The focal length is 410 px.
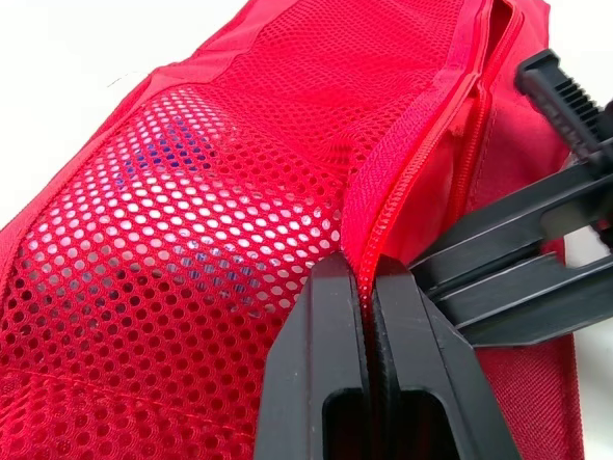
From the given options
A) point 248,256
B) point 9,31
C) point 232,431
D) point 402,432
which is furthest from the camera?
point 9,31

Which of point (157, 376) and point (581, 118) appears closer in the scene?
point (157, 376)

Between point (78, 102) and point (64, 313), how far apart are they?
0.488ft

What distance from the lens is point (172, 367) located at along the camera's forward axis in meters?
0.094

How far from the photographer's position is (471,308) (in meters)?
0.096

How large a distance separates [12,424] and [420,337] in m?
0.088

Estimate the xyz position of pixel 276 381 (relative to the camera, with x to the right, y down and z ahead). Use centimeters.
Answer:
(-0.4, 2.3, 6.1)

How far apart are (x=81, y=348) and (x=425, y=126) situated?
0.343ft

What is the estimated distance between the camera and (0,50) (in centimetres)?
25.4

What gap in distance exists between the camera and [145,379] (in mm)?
93

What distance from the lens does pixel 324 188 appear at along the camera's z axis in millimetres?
121

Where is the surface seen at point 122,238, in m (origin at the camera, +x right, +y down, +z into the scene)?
(-0.049, 0.002, 0.109)

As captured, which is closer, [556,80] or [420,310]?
[420,310]

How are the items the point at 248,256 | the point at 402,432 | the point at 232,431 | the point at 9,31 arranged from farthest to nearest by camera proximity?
the point at 9,31 → the point at 248,256 → the point at 232,431 → the point at 402,432

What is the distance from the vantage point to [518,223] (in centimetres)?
10.6

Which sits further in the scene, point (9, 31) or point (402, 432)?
point (9, 31)

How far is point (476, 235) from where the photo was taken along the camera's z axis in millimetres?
108

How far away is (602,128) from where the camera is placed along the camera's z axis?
0.375 feet

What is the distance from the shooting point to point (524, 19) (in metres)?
0.194

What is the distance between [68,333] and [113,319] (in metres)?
0.011

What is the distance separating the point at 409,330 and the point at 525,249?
57 millimetres

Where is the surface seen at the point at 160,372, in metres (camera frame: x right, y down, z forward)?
(-0.033, 0.033, 0.094)

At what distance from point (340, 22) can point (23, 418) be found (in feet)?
0.644
